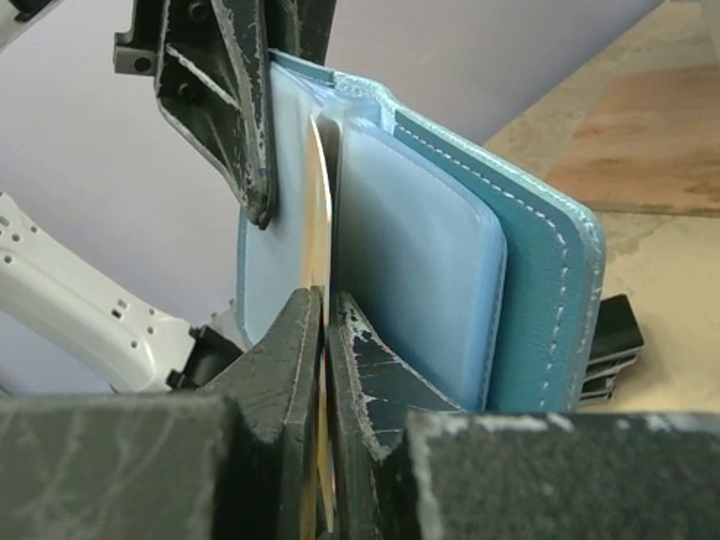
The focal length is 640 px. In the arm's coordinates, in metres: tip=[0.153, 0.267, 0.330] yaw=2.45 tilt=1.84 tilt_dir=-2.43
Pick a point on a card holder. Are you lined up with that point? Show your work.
Card holder: pixel (523, 313)
Going straight down, the gripper lands: below the image
Offset right in the image ≈ 0.043 m
Offset up in the image ≈ -0.047 m, after correcting for the viewing angle (in raw pixels, the point is above the landing spot)
Image right, in the arm's axes = (cos(yaw), sin(yaw)) = (cos(2.45), sin(2.45)) = (-0.770, 0.638)
Image up, in the arm's axes = (-sin(yaw), cos(yaw)) = (-0.638, -0.770)
Move = offset right × image right + offset up × image up = 0.043 × (-0.770, 0.638) + (-0.047) × (-0.638, -0.770) = (-0.003, 0.064) m
Target = tip + move = (0.153, 0.267) + (-0.003, 0.064) = (0.150, 0.331) m
Distance to move = √((-0.003)² + 0.064²) = 0.064 m
Lined up (within 0.02 m)? 0.064 ≥ 0.02, so no
